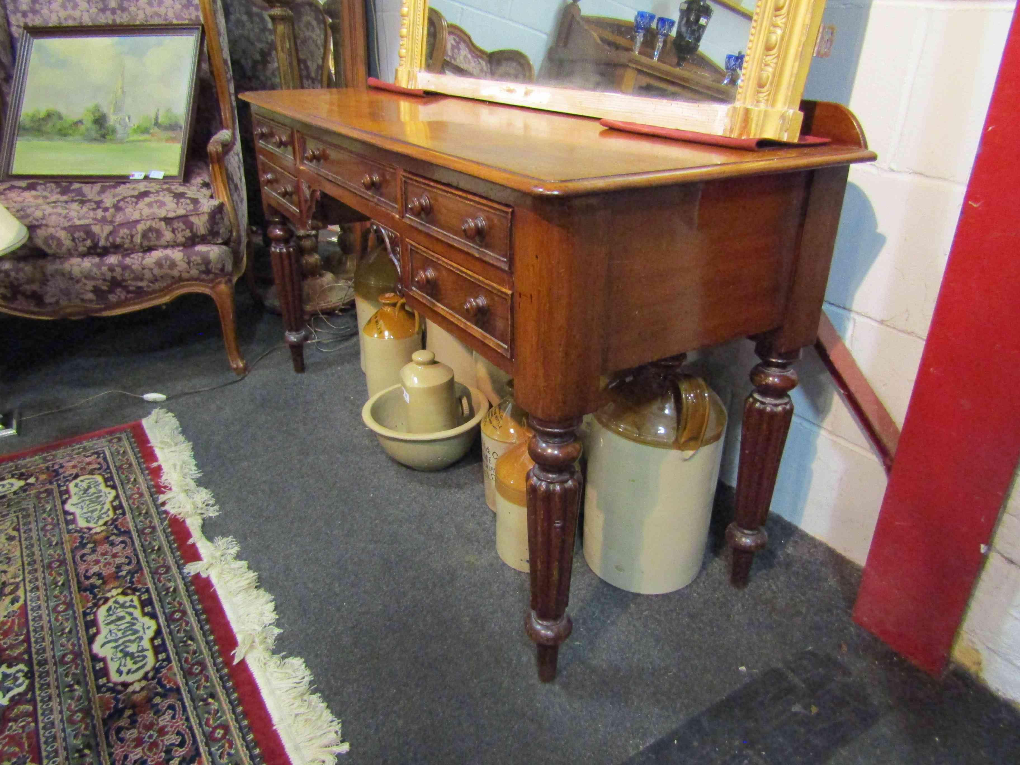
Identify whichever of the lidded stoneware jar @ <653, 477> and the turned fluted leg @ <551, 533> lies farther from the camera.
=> the lidded stoneware jar
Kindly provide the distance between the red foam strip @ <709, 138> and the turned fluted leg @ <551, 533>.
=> approximately 70cm
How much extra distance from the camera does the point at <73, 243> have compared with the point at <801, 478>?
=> approximately 50cm
